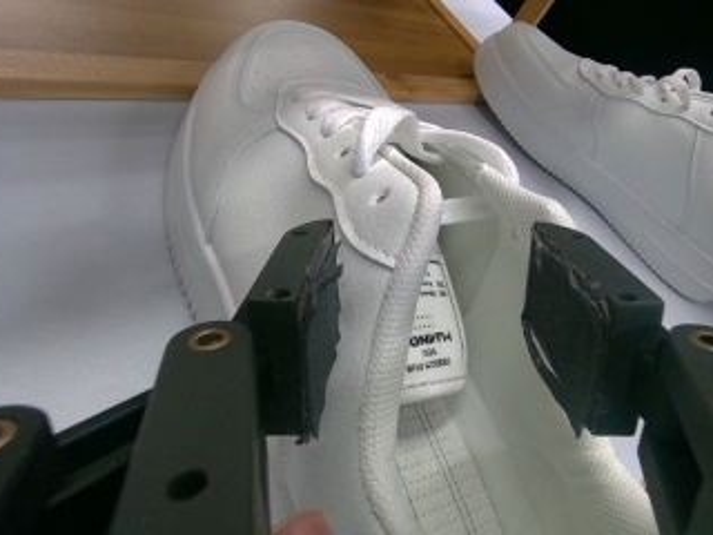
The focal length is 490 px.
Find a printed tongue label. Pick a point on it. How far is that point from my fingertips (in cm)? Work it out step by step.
Where the fingertips would meet: at (444, 299), depth ≈ 11.4 cm
Printed tongue label: at (433, 377), depth ≈ 15.6 cm
Ahead = object depth − fingertip depth = 15.6 − 11.4 = 4.2 cm
Right of the fingertips ≈ 0.0 cm
Down from the fingertips ≈ 2.8 cm
Distance = √(ahead² + right² + down²) = √(4.2² + 0.0² + 2.8²) = 5.0 cm
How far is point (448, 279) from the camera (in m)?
0.175
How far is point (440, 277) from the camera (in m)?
0.170
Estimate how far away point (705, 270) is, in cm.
35.8
